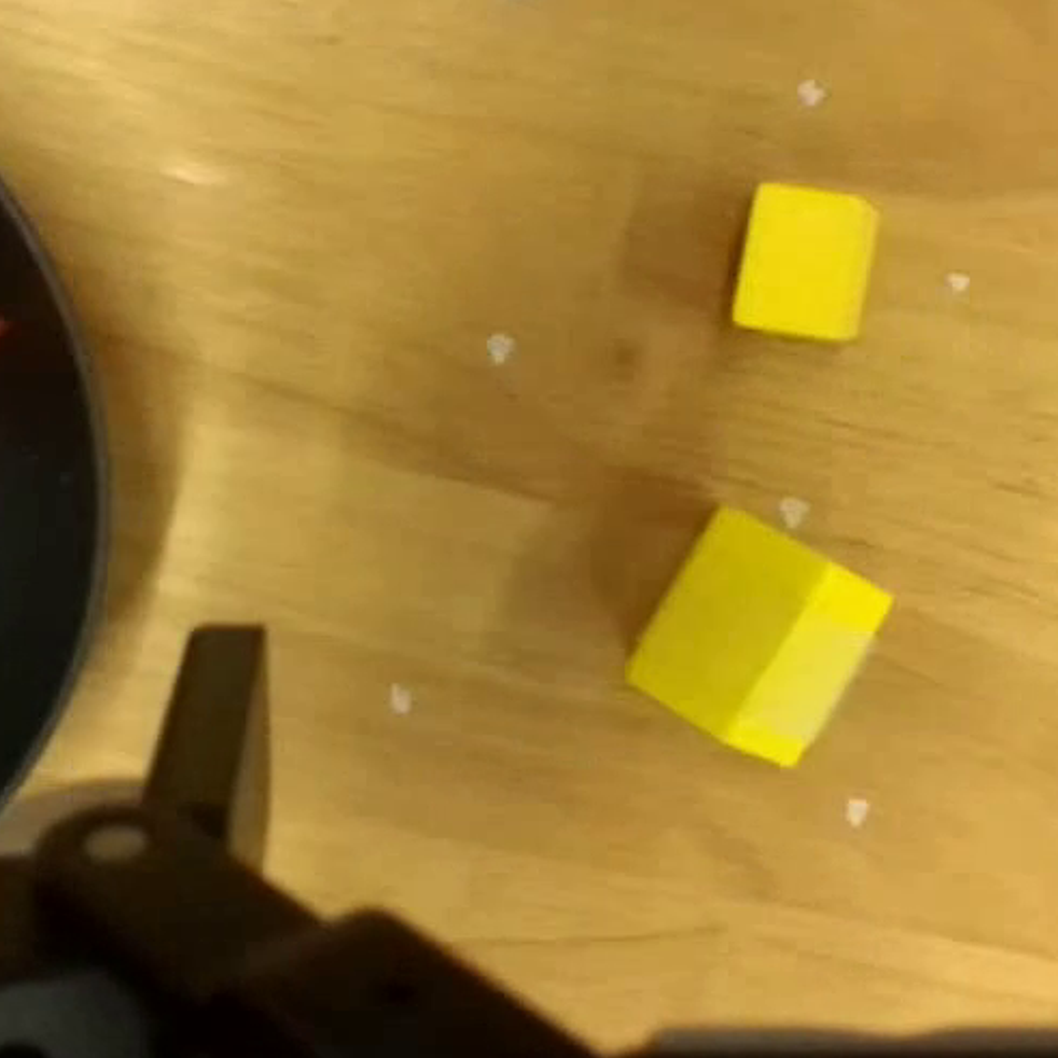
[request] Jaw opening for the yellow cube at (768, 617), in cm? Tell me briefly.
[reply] Probably around 4.0 centimeters.
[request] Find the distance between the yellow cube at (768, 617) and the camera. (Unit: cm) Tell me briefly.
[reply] It's roughly 30.2 centimeters from the lens.
